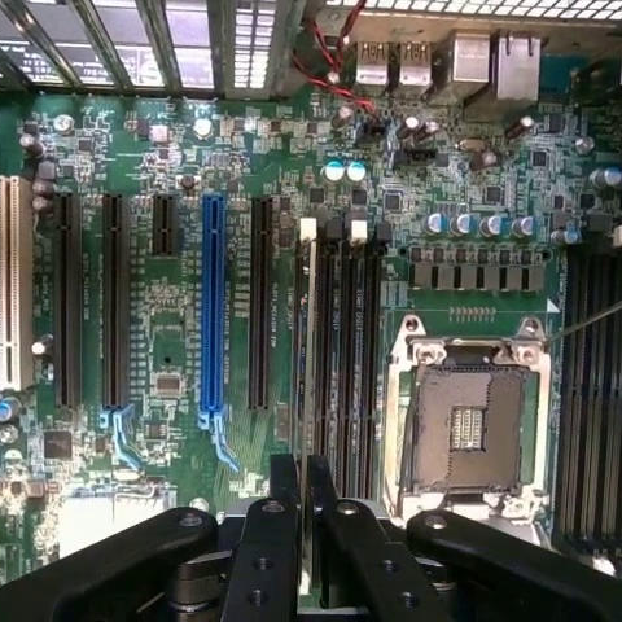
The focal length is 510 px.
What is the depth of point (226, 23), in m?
0.154
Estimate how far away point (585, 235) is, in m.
0.228
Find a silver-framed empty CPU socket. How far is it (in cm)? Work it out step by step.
Pixel: (476, 421)
Edge pixels: (384, 416), (548, 420)
Size in the image = sqrt((548 - 384)^2 + (420 - 416)^2) = 164 px
True size ≈ 7.8 cm
Depth = focal length * true size / size in the image = 510 * 7.8 / 164 = 24.3 cm
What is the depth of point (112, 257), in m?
0.208
